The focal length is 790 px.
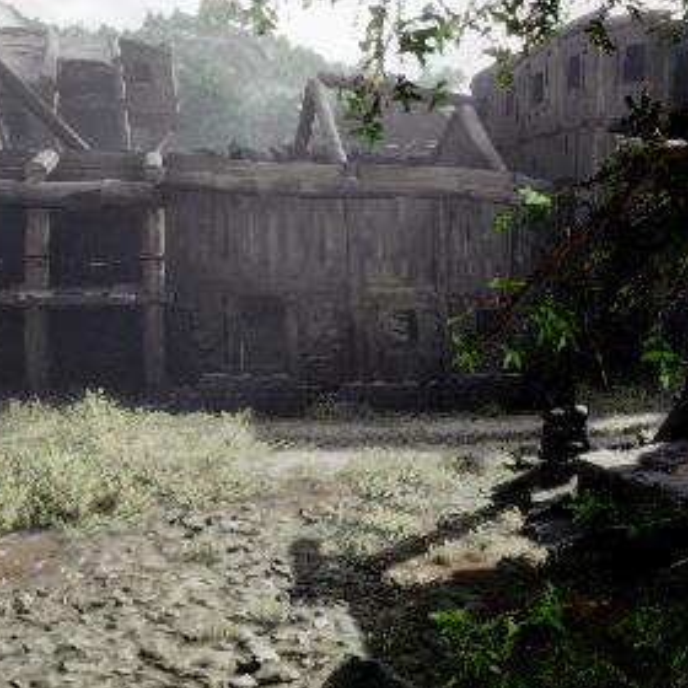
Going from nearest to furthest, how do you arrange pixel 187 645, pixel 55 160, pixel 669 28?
pixel 187 645
pixel 55 160
pixel 669 28

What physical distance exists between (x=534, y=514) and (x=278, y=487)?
3644 mm

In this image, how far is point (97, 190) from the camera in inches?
680

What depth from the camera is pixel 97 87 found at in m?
42.8

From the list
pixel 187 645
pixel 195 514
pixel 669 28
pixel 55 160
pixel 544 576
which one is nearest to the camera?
pixel 187 645

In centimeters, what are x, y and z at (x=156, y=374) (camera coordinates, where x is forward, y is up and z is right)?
(1776, -73, -400)

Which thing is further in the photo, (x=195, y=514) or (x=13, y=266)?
(x=13, y=266)

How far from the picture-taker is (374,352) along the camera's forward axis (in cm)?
2102

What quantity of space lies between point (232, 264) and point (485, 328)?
831 cm

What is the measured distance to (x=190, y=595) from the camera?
7.88 meters

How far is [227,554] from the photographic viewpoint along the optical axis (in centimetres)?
899

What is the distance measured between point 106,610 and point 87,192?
38.1 ft

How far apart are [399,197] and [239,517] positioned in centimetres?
1258

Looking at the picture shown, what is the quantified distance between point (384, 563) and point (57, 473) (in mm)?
4599

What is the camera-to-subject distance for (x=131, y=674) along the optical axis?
6.44 meters

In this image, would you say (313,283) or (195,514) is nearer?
(195,514)

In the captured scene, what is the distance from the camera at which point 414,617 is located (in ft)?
24.4

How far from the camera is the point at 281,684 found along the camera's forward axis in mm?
6315

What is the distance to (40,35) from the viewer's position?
35727 millimetres

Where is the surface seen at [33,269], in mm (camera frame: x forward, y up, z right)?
(17180, 1469, -6276)

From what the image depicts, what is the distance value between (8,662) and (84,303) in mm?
11642

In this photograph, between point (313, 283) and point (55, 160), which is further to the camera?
point (313, 283)

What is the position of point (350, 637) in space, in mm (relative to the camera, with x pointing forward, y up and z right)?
(7091, -2706, 78)
